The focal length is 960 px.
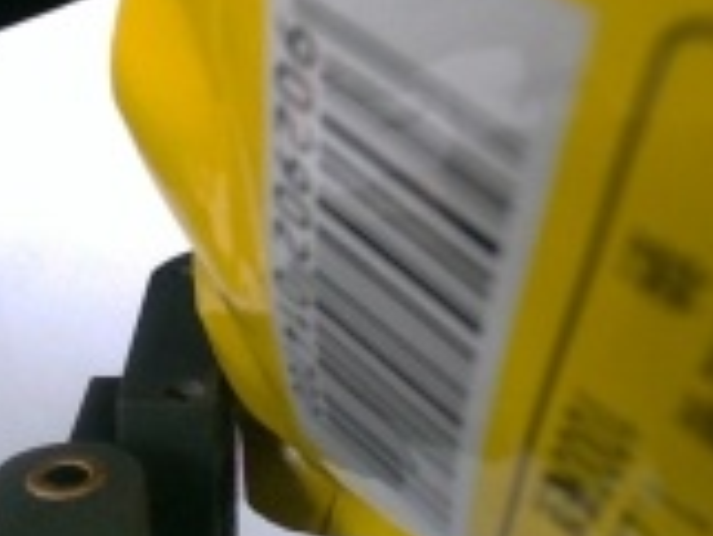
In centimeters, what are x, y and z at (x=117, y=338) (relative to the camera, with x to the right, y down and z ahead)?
(-7.1, 2.1, 27.9)

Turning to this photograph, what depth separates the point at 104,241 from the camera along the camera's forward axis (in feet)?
1.011

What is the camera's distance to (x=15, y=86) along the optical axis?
379 mm

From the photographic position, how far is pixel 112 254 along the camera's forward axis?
0.995 ft

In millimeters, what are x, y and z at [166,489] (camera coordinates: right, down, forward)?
(-18, 21, 88)

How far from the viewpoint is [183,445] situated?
0.291 ft

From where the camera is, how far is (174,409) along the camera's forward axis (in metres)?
0.090

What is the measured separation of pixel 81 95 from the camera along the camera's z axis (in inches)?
14.50

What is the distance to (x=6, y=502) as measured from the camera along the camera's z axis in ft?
0.244

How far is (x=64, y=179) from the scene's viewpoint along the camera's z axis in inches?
13.16

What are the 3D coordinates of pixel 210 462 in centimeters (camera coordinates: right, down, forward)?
(-1.4, 1.8, 8.8)

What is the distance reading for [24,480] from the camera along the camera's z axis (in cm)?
7.8
